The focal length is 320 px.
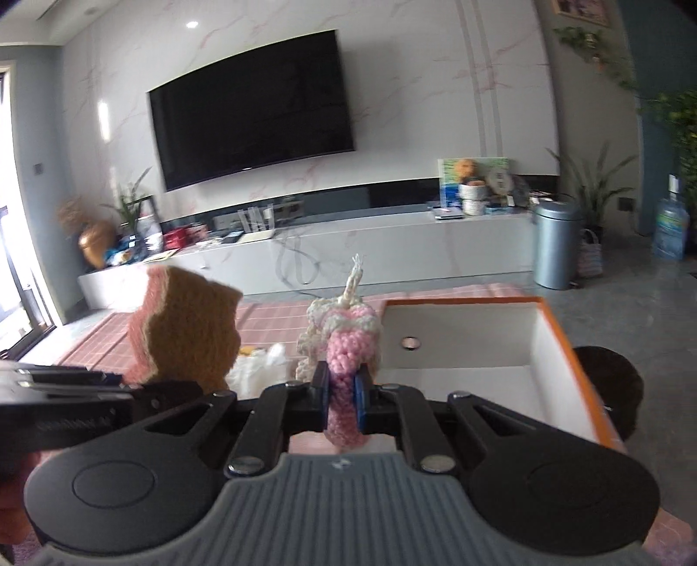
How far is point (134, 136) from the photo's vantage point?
5.581ft

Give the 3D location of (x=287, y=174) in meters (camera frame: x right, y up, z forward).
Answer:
(-0.322, 0.673, 1.744)

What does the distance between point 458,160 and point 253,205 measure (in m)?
1.191

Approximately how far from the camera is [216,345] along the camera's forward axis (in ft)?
0.533

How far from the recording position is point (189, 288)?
15.0 centimetres

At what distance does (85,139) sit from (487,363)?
2.880 meters

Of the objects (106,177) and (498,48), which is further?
(106,177)

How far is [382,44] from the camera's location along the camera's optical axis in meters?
1.347

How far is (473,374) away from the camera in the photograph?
423mm

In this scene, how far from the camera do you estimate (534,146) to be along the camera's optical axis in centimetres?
147.1

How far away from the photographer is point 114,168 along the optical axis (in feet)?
5.956

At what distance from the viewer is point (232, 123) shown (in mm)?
1539

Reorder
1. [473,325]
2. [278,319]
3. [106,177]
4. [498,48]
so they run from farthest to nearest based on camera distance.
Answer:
[106,177], [498,48], [278,319], [473,325]

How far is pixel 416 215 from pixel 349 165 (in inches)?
17.89

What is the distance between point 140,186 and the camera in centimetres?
186.4

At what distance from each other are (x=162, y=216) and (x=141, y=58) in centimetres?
118.3

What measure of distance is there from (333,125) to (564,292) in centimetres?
140.9

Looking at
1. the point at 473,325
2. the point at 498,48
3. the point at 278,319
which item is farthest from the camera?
the point at 498,48

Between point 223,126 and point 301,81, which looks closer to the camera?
point 301,81

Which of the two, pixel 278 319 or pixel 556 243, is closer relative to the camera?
pixel 278 319

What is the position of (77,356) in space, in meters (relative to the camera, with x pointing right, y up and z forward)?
(-0.704, -0.166, 0.637)

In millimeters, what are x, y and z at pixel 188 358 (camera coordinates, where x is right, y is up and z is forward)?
(-78, -33, 149)

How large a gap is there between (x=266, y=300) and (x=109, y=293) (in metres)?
1.348
